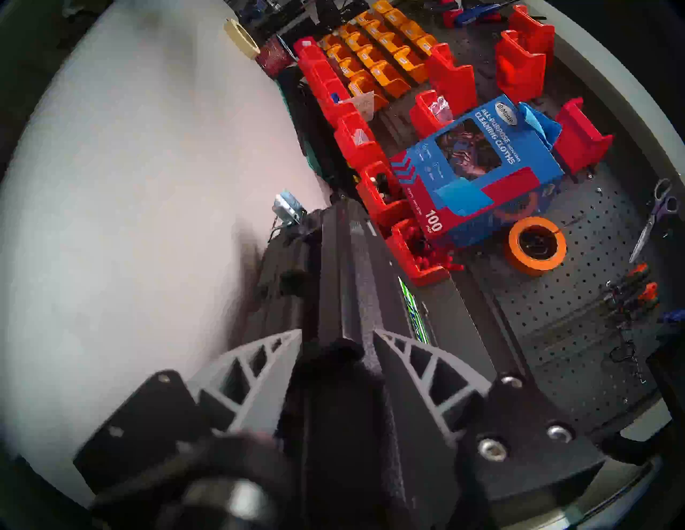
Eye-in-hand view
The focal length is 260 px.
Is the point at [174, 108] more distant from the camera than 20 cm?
Yep
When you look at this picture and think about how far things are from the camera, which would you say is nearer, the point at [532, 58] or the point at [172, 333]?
The point at [172, 333]
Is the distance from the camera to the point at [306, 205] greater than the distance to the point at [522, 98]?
Nope
